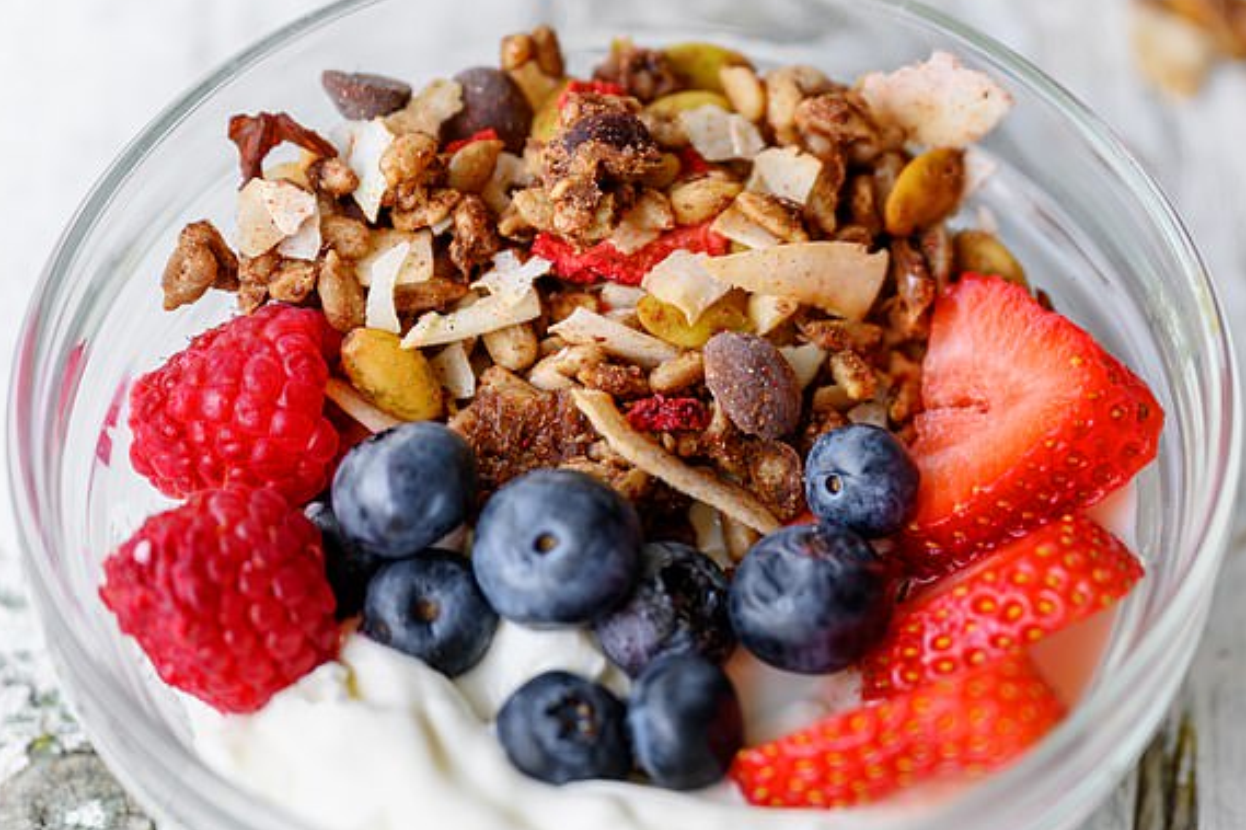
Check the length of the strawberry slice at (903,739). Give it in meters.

Approximately 0.030 meters.

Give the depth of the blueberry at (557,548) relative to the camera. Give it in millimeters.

250 millimeters, roughly.

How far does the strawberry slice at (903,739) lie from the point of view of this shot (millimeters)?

It's 245 millimeters away.

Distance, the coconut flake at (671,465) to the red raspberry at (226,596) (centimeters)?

The distance is about 4.8 centimeters.

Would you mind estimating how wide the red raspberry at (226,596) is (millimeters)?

22 millimeters

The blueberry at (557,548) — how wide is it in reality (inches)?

Probably around 0.6 inches.

